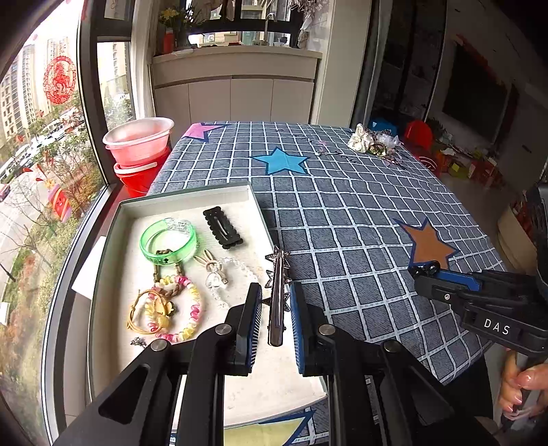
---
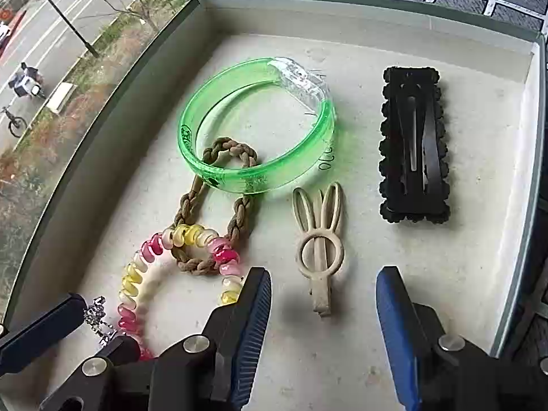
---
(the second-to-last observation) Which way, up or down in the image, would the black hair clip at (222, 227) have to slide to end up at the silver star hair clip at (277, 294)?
Down
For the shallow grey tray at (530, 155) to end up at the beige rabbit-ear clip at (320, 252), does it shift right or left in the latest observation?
Left
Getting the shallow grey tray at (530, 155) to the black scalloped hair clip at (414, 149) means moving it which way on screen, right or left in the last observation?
Left
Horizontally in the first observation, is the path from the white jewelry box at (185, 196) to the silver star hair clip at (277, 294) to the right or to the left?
Right
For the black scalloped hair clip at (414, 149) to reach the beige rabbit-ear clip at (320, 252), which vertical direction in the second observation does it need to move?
Down
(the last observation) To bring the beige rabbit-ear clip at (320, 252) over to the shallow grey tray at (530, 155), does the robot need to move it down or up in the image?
Up
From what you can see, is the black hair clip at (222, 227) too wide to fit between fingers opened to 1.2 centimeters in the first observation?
Yes
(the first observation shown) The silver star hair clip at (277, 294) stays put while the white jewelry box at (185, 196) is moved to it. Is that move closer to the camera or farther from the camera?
Closer
